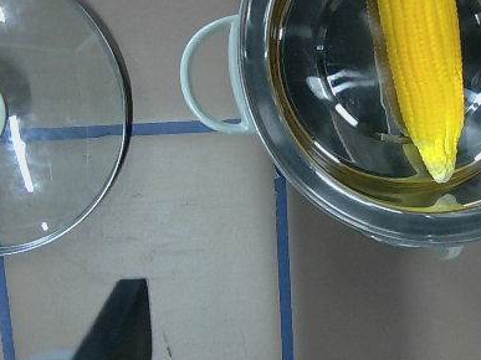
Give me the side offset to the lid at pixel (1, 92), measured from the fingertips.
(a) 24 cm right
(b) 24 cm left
(b)
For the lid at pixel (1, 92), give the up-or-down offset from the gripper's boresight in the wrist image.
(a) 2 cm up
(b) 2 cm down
(a)
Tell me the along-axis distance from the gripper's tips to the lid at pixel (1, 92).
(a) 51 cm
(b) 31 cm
(b)
